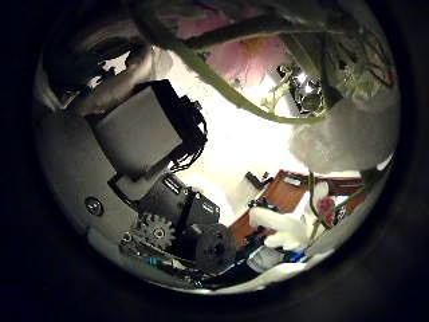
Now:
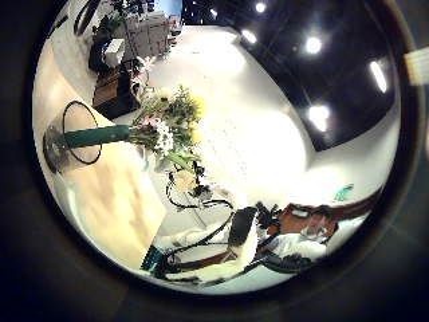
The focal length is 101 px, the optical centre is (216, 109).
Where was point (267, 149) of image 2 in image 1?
[249, 114]
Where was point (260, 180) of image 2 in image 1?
[246, 149]
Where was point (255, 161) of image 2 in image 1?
[237, 129]
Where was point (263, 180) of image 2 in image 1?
[249, 148]
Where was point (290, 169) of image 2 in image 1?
[276, 133]
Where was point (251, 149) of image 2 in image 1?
[231, 117]
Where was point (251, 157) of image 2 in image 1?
[232, 126]
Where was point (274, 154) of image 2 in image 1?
[257, 119]
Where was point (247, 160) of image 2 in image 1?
[228, 129]
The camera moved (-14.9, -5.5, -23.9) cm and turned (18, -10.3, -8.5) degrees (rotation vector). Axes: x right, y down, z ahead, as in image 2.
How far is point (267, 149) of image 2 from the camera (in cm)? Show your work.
Match in image 1: (249, 114)
Lens distortion: too large to triangulate
Depth by eye ≈ 153.8 cm
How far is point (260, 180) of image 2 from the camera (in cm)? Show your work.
Match in image 1: (246, 149)
Lens distortion: too large to triangulate
Depth by eye ≈ 126.7 cm
